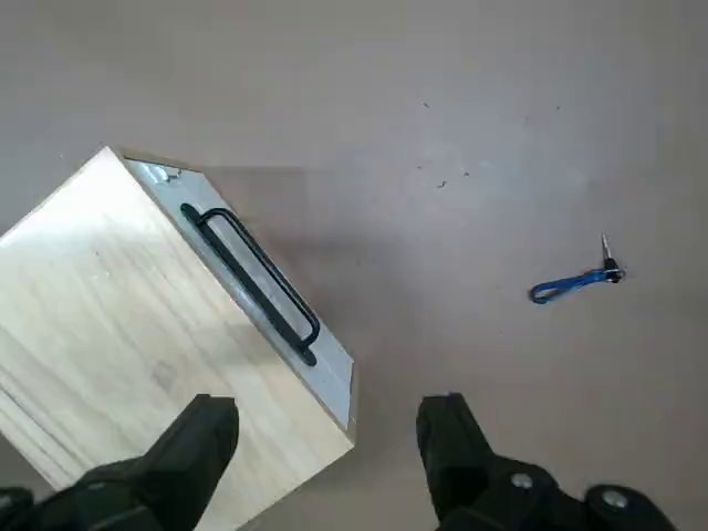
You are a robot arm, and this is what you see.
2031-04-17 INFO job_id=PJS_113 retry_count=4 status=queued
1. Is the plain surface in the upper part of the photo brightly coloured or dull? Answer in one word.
Dull
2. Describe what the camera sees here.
A pale wooden box with a black handle on its grey front panel sits at an angle on a plain, brownish-grey surface. To the right lies a small object with a blue loop, a black middle and a metallic tip. Two black gripper fingers reach in from the bottom edge.
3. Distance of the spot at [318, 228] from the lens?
The depth is 22.5 inches.
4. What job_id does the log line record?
PJS_113
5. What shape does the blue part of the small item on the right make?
A narrow, elongated loop
